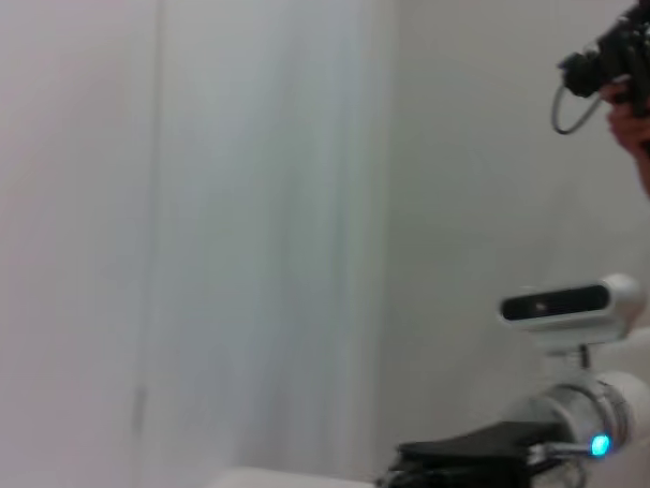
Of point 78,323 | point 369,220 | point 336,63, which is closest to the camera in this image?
point 78,323

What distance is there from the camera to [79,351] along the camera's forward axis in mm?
543

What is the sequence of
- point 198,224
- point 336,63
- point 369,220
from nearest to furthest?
point 198,224
point 336,63
point 369,220

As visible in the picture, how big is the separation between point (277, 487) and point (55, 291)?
0.42m

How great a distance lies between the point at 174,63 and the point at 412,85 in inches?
43.57

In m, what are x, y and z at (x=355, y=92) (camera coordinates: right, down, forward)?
(0.061, -0.302, 1.309)

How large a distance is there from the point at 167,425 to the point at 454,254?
43.29 inches

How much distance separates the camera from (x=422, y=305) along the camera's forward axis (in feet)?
5.51

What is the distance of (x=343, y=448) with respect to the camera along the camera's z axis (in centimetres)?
141.5

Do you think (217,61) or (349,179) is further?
(349,179)

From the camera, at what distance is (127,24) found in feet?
1.91

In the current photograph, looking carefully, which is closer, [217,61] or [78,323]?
[78,323]

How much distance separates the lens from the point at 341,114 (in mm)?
1228

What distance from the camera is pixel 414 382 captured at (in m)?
1.69

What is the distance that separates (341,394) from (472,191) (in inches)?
24.60

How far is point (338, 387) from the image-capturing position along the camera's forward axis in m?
1.33

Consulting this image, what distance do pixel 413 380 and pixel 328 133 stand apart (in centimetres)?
79.1

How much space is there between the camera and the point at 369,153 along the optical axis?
146.1 centimetres

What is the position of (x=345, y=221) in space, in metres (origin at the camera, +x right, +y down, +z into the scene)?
(0.042, -0.045, 1.302)

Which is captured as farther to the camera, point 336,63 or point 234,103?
point 336,63

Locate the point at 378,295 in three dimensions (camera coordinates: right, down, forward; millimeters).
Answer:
(136, 132, 1666)

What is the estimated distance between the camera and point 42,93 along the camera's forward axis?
487 mm

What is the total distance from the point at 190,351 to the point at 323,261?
0.48 m
